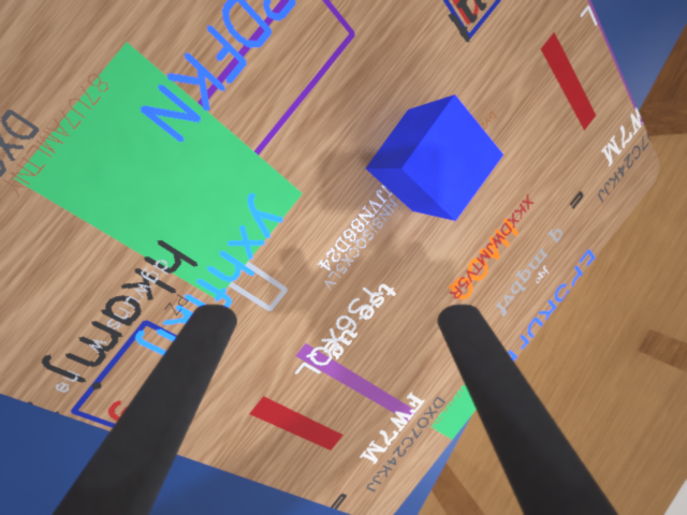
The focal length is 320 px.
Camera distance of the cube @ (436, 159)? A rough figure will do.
17 centimeters

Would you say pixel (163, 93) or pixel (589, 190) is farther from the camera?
pixel (589, 190)

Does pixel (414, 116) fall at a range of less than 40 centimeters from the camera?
yes

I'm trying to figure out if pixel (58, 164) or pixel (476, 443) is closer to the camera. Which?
pixel (58, 164)

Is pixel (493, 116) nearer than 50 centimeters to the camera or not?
yes

